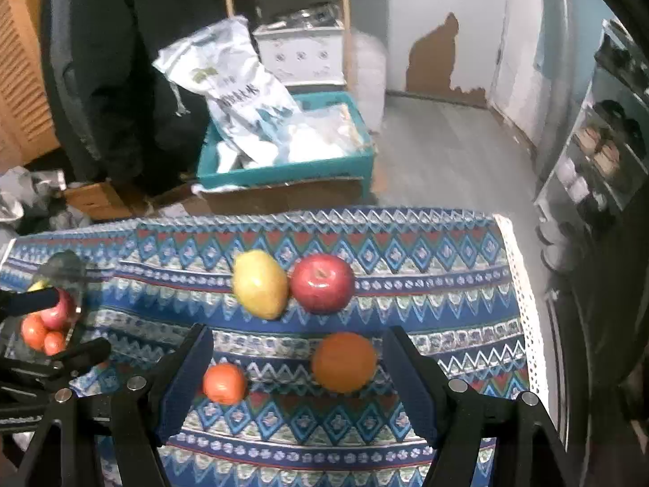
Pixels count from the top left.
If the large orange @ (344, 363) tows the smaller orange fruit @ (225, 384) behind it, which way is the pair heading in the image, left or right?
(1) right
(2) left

(1)

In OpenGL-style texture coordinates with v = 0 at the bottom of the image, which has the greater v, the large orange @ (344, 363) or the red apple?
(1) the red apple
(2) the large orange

(1)

